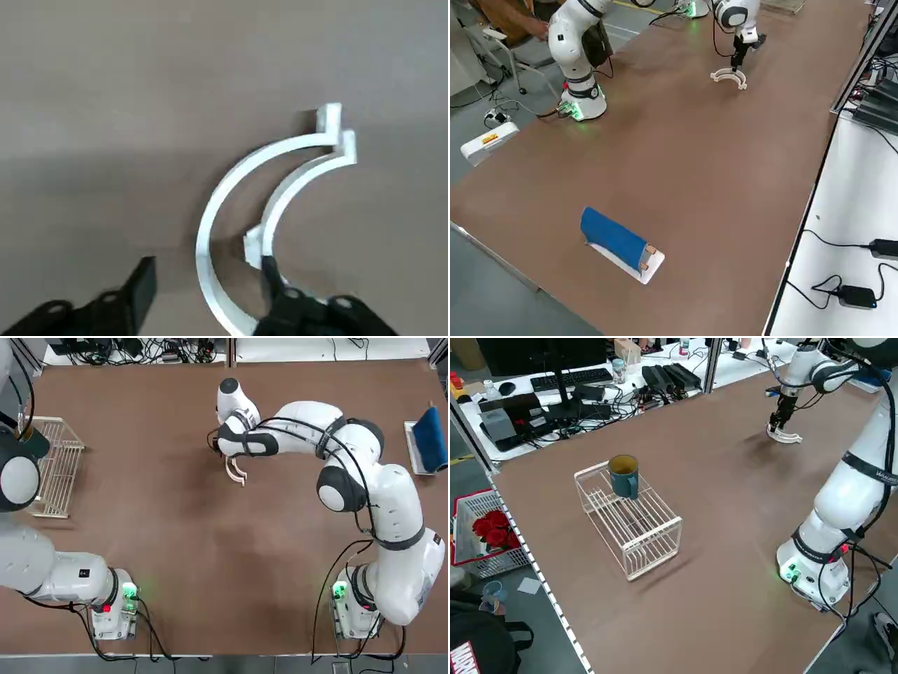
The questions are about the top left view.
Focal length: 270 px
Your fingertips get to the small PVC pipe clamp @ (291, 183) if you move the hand 0.05 m right, 0.04 m up and 0.02 m forward.
